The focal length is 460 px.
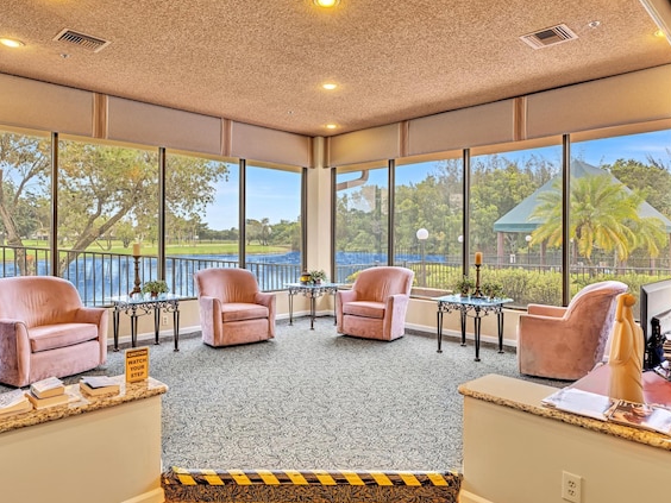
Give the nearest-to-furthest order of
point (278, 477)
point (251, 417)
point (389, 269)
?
point (278, 477) < point (251, 417) < point (389, 269)

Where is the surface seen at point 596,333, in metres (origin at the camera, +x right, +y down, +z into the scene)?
(2.17, 0.68, 3.80)

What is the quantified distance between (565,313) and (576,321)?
0.74 feet

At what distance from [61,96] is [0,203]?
4.18 feet

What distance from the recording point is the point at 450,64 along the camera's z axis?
4109 mm

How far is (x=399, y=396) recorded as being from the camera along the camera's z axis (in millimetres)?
3544

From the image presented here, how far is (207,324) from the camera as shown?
515 centimetres

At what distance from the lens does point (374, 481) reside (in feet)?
7.53

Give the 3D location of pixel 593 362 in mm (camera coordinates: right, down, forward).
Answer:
(2151, 923, 3822)

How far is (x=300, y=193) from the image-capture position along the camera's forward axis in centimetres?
729

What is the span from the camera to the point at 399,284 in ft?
19.1

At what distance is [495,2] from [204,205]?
4427 millimetres

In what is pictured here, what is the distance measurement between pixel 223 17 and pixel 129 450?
9.15 ft

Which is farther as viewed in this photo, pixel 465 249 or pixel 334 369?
pixel 465 249

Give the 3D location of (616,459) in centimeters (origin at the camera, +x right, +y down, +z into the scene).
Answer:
(101, 75, 165)

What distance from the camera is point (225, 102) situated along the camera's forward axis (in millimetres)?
5376

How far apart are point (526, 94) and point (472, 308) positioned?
7.87 ft

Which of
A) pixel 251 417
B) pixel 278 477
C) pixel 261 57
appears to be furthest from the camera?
pixel 261 57

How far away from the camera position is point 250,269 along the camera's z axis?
22.5 feet

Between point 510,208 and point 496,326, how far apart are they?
1.40m

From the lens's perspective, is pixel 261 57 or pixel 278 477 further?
pixel 261 57

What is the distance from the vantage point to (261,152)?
6.58 m

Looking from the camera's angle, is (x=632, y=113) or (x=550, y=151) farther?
(x=550, y=151)
